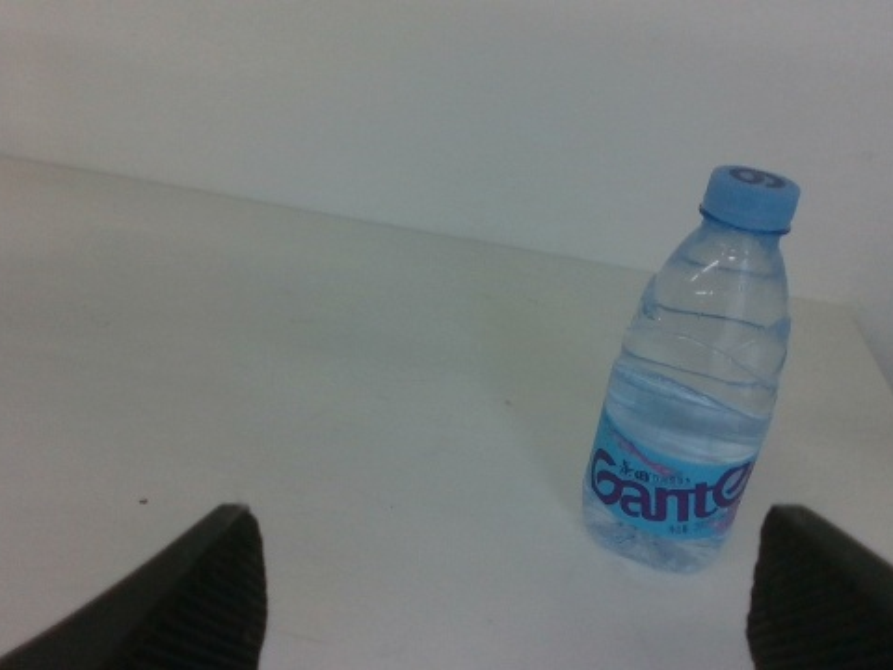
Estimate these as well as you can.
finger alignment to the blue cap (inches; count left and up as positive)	(-3.5, +0.5)
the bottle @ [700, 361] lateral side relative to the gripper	right
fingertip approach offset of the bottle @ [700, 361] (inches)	7.5
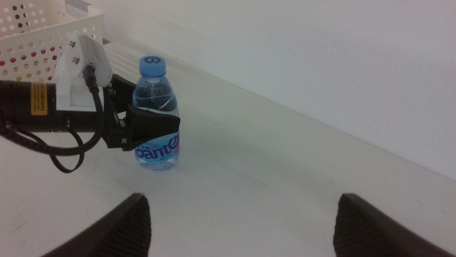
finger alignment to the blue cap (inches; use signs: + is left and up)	(+3.8, +0.4)
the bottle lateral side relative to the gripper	left
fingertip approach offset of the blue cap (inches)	11.1
